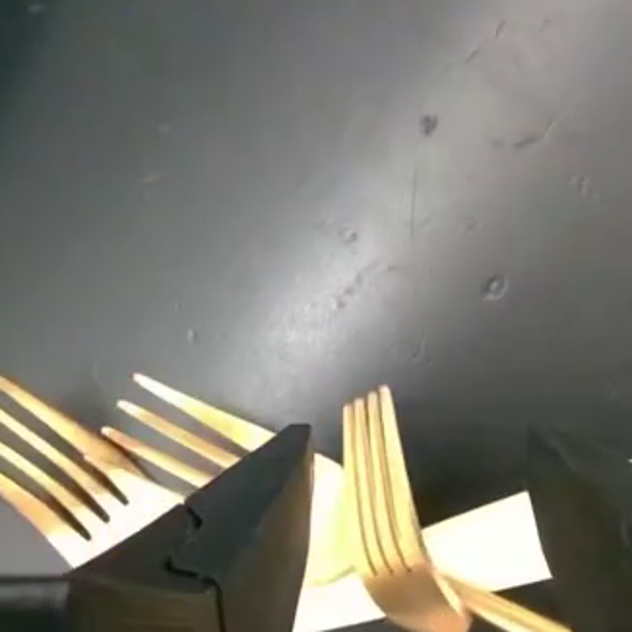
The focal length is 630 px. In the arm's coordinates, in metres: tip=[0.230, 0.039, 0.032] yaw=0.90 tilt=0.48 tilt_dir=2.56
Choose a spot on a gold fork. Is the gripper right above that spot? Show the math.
Gold fork: at (386, 497)
Going straight down, the gripper lands at: (413, 444)
Offset right in the picture ≈ -0.006 m
Offset up in the picture ≈ -0.010 m
Picture right, in the arm's axes = (cos(yaw), sin(yaw)) = (cos(0.90), sin(0.90)) = (0.622, 0.783)
Picture up, in the arm's axes = (-sin(yaw), cos(yaw)) = (-0.783, 0.622)
Move = offset right × picture right + offset up × picture up = -0.006 × (0.622, 0.783) + (-0.010) × (-0.783, 0.622) = (0.004, -0.011) m
Goal = tip + move = (0.230, 0.039) + (0.004, -0.011) = (0.234, 0.028) m
Length of the move = √(0.004² + (-0.011)²) = 0.012 m
Lined up (within 0.02 m)? 0.012 < 0.02, so yes
